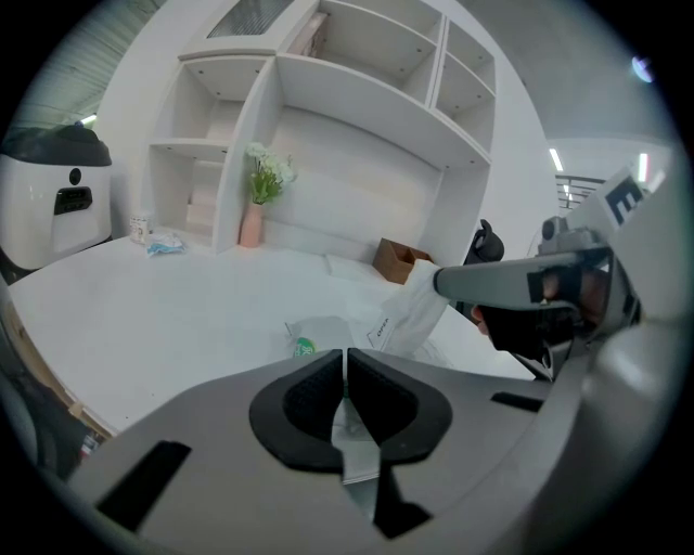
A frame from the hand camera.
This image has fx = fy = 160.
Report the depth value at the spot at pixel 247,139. 0.284 m
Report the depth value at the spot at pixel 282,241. 0.550 m
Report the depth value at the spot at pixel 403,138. 0.447 m
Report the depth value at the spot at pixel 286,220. 0.535 m
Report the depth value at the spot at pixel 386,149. 0.510 m
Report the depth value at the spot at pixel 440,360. 0.212 m
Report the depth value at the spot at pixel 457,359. 0.223 m
